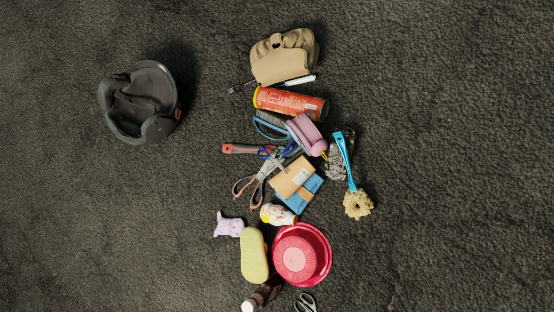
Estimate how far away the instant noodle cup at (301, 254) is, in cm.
115.9
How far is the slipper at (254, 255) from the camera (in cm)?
120.0
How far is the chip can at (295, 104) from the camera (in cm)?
115.9
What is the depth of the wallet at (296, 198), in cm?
117.0
